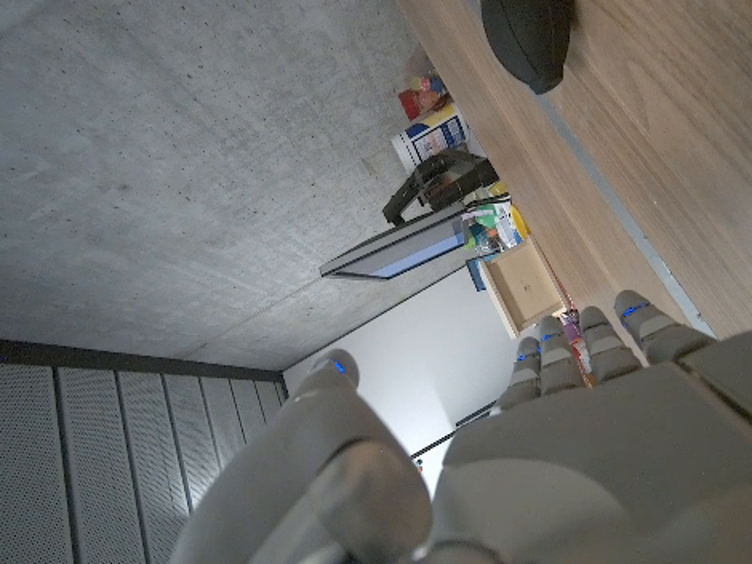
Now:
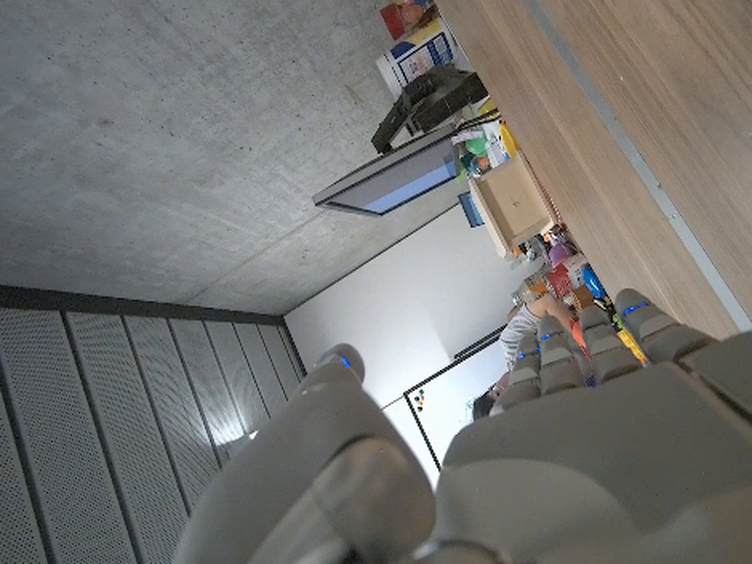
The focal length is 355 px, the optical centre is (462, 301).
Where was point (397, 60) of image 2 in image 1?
[412, 139]
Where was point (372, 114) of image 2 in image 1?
[384, 183]
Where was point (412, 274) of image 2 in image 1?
[415, 334]
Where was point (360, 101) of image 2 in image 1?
[374, 172]
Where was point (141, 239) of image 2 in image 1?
[146, 296]
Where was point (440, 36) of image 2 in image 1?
[454, 119]
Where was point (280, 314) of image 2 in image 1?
[279, 370]
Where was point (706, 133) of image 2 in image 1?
out of view
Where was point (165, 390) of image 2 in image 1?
[149, 452]
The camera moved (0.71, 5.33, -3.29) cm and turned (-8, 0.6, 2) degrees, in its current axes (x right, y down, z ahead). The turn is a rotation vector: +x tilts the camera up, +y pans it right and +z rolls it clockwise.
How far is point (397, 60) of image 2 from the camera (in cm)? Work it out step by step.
In image 1: (412, 139)
Lens distortion: small, but non-square pixels can throw off triangulation
Depth ≈ 95.8 cm
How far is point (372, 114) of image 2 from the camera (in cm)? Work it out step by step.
In image 1: (384, 183)
Lens distortion: small, but non-square pixels can throw off triangulation
Depth ≈ 138.4 cm
